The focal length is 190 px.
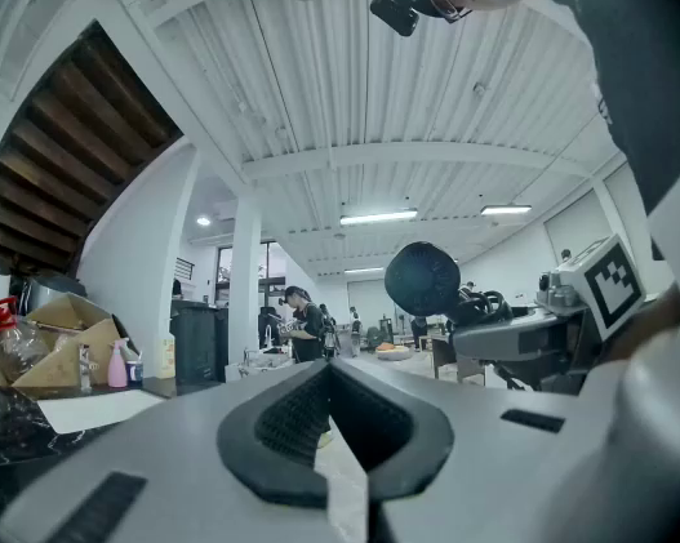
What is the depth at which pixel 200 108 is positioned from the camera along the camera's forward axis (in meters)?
1.01

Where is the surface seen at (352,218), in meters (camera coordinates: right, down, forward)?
(0.189, -0.750, 2.699)

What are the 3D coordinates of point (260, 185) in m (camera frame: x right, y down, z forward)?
(-1.032, -1.125, 2.256)

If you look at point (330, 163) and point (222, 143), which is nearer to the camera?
point (222, 143)

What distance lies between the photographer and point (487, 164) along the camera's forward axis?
2.16 metres

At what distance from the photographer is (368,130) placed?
1703 mm

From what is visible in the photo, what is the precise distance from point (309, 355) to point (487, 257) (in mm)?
5087

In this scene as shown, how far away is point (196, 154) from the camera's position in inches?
51.57

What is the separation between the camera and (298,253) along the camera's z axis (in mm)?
4180

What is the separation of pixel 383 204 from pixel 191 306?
2.94 metres

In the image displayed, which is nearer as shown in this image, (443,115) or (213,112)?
(213,112)

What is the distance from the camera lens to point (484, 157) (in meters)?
1.84

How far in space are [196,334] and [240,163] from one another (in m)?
1.77

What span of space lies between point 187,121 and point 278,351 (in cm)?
241.6

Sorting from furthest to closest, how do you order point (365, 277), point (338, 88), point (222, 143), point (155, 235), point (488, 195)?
point (365, 277) > point (488, 195) > point (222, 143) > point (338, 88) > point (155, 235)

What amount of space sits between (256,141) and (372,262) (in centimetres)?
353.0

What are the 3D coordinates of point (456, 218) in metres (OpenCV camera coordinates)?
(2.411, -1.060, 3.654)

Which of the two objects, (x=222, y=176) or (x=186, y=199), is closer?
(x=186, y=199)

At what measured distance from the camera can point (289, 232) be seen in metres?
3.68

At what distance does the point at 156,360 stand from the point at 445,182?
3591 millimetres

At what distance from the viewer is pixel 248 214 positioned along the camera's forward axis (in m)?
2.08

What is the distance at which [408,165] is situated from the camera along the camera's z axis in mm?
2233

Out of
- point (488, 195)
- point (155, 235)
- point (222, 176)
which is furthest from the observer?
point (488, 195)
